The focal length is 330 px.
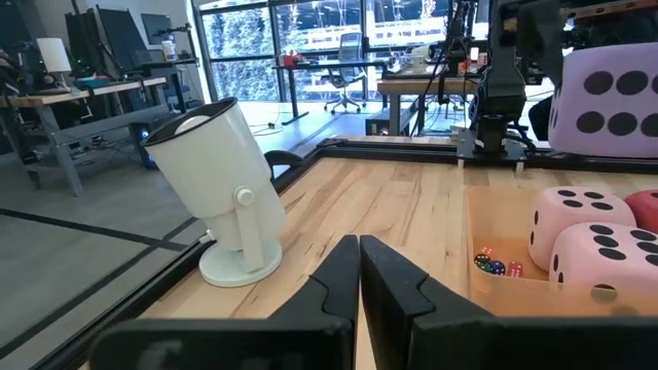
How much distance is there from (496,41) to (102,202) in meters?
3.077

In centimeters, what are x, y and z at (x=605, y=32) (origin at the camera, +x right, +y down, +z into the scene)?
(25.5, -14.5, 30.6)

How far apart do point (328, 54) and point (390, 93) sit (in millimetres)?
2937

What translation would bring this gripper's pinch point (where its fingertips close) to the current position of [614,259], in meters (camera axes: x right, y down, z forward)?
(0.212, 0.037, 0.149)

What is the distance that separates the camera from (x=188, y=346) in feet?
0.116

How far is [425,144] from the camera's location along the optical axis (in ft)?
2.519

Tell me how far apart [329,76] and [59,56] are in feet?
9.914

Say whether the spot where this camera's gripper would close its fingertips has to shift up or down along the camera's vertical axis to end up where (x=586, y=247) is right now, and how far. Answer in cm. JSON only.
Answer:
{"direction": "down", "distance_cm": 3.0}

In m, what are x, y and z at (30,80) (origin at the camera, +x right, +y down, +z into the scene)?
(-2.554, -0.916, 2.801)

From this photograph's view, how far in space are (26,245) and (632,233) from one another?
299.2 cm

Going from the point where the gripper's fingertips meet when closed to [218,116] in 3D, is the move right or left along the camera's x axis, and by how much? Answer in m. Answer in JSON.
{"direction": "left", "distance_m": 0.119}

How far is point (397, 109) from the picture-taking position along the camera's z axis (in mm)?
1955

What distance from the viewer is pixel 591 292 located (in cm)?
25.5

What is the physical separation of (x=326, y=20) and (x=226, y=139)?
4.603 metres

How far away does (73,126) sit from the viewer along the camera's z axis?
9.653 ft

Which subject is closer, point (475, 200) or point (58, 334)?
point (475, 200)

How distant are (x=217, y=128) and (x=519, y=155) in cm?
57.0

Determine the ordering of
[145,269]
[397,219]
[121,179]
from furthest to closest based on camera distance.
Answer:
[121,179]
[145,269]
[397,219]

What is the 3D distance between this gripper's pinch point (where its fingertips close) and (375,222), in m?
0.395

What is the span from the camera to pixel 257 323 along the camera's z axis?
35mm

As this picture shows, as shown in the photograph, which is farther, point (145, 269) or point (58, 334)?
point (145, 269)

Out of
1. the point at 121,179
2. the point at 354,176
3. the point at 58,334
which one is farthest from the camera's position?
the point at 121,179

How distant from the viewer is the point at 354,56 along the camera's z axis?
14.410 feet

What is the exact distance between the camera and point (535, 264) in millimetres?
378

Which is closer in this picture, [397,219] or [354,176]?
[397,219]

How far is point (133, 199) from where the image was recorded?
2.748m

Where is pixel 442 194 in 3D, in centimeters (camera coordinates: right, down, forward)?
(18.9, 1.1, 56.5)
